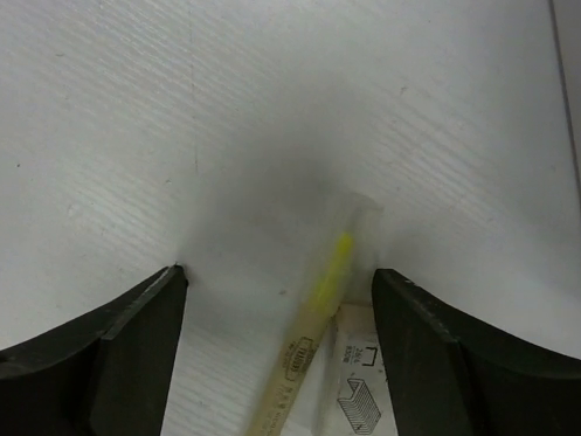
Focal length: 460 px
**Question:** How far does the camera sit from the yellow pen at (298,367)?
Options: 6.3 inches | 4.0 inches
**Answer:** 6.3 inches

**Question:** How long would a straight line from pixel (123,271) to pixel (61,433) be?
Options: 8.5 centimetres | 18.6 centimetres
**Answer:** 8.5 centimetres

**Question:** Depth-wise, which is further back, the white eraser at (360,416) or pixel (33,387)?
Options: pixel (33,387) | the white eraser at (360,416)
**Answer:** the white eraser at (360,416)

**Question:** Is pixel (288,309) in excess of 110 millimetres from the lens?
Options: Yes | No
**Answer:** Yes

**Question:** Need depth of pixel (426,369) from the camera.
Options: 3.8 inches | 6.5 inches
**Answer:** 3.8 inches

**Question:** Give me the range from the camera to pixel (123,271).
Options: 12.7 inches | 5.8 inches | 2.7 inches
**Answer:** 5.8 inches

